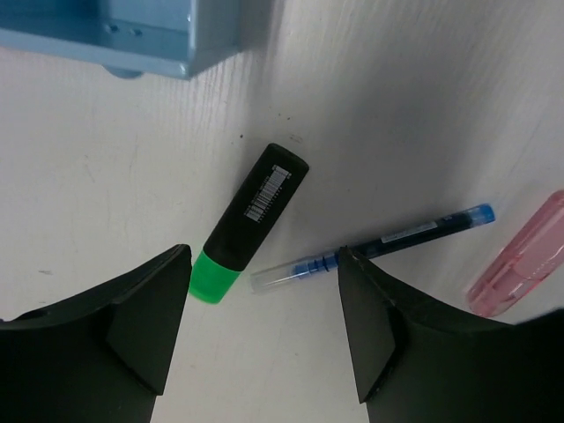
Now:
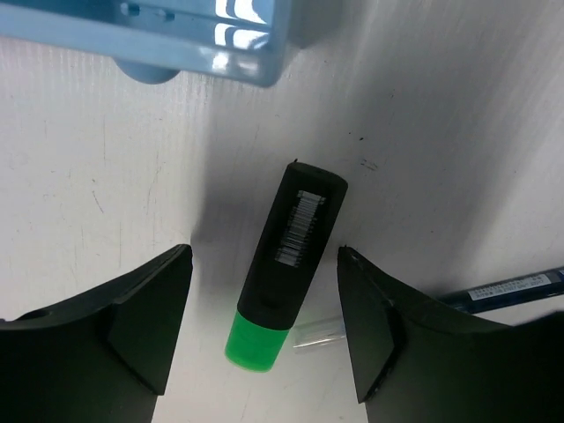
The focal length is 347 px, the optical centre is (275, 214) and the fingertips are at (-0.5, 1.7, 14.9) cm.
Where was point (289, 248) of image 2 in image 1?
[256, 207]
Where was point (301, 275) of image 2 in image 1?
[261, 229]
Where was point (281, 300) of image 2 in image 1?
[242, 247]
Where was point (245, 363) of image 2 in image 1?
[200, 295]
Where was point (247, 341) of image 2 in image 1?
[206, 277]
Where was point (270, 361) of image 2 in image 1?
[220, 295]
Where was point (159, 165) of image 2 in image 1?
[138, 142]
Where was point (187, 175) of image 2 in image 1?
[159, 149]
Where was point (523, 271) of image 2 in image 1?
[420, 219]
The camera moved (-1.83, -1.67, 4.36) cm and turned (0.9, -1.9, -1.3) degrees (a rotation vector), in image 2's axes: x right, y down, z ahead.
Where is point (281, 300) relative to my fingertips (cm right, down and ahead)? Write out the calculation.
Match in image 1: (242, 247)
Lens distortion: small
Corrected for the turn = (242, 247) rotated by (-0.9, 1.9, 1.3) degrees = (253, 252)
Shift in y = 252 - 300 = -48 px
Pixels from centre = 252 - 214 = 38 px
Depth = (focal length * move down - pixels from centre * move ahead) / shift = (347 * (-1.67) - 38 * 4.36) / (-48) = (-579.49 - 165.68) / (-48) = -745.17 / (-48) = 15.5 cm
Right of the camera = (x - centre x) * depth / focal length = (281 - 275) * 15.5 / 347 = 0.3 cm
Down from the camera = (y - centre y) * depth / focal length = (300 - 214) * 15.5 / 347 = 3.8 cm
From the fingertips = (right, down, depth) - fingertips = (0.3, 3.8, 15.5) - (-0.5, 1.7, 14.9) = (0.8, 2.1, 0.6) cm
Between the fingers? no
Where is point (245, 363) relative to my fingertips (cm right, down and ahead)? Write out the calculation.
Match in image 1: (200, 295)
Lens distortion: small
Corrected for the turn = (200, 295) rotated by (-0.9, 1.9, 1.3) degrees = (210, 299)
Shift in y = 299 - 363 = -64 px
Pixels from centre = 299 - 214 = 85 px
Depth = (focal length * move down - pixels from centre * move ahead) / shift = (347 * (-1.67) - 85 * 4.36) / (-64) = (-579.49 - 370.6) / (-64) = -950.09 / (-64) = 14.8 cm
Right of the camera = (x - centre x) * depth / focal length = (245 - 275) * 14.8 / 347 = -1.3 cm
Down from the camera = (y - centre y) * depth / focal length = (363 - 214) * 14.8 / 347 = 6.4 cm
From the fingertips = (right, down, depth) - fingertips = (-1.3, 6.4, 14.8) - (-0.5, 1.7, 14.9) = (-0.8, 4.7, -0.1) cm
Between the fingers? no
